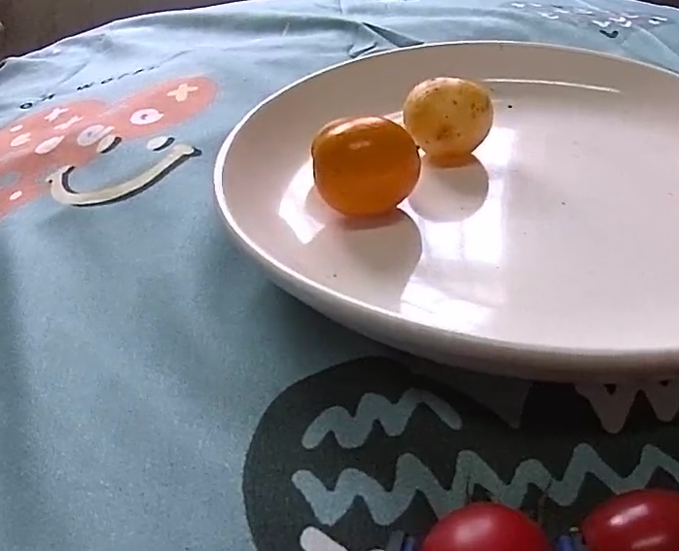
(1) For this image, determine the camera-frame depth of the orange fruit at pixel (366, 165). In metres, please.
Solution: 0.211 metres, roughly.
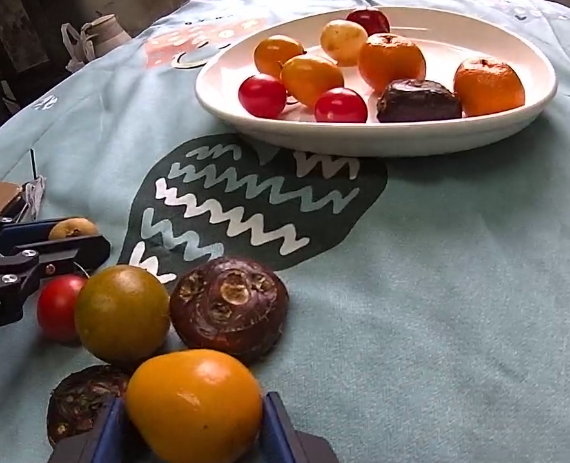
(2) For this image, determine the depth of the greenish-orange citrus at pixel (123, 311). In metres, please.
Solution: 0.128 metres, roughly.
